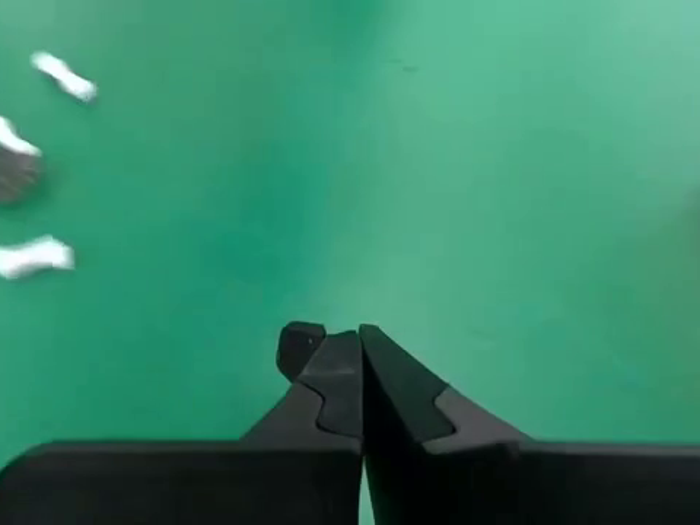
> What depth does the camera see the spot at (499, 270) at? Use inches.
7.8 inches
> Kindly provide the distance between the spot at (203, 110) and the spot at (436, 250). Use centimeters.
12.1 centimeters
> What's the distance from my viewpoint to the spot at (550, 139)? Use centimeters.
23.9 centimeters
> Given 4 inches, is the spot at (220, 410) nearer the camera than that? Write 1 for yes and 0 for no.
0
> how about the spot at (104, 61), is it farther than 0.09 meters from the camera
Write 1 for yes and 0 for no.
1
